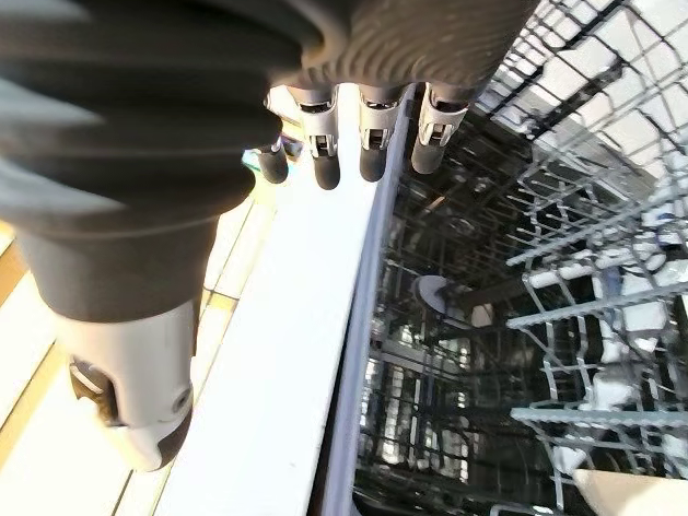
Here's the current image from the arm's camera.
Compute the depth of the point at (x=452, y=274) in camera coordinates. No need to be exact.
~50 centimeters
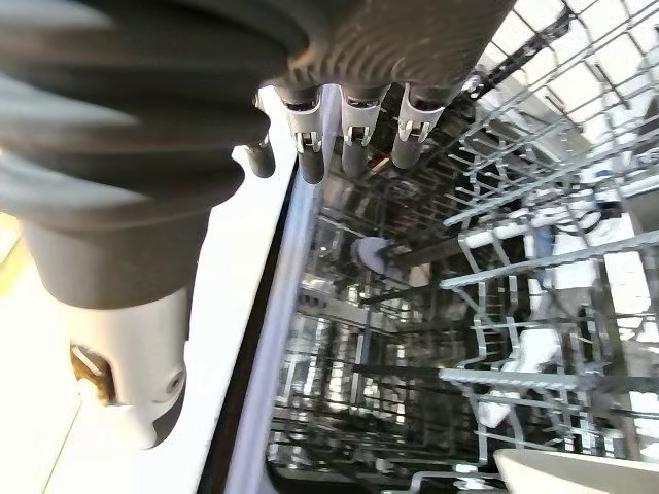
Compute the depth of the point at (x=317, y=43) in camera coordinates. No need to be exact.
~6 centimeters
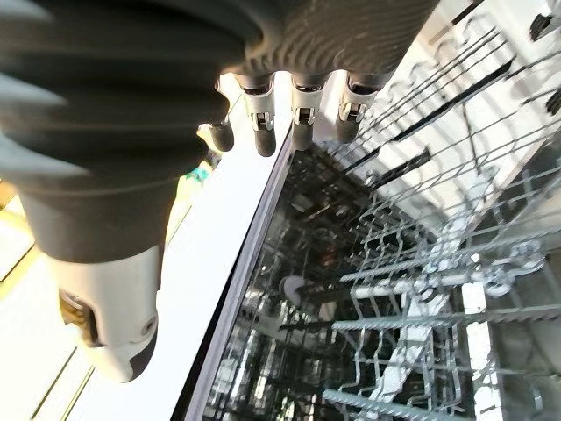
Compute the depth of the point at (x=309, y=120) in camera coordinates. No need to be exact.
~17 centimeters
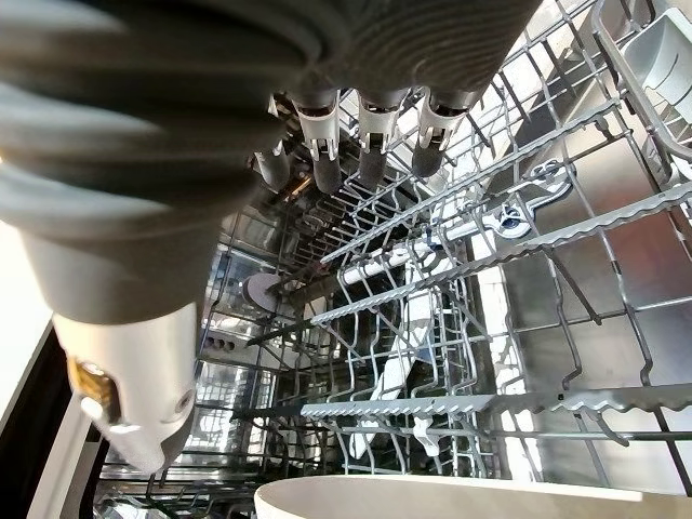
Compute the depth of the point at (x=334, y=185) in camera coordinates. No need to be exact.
~19 centimeters
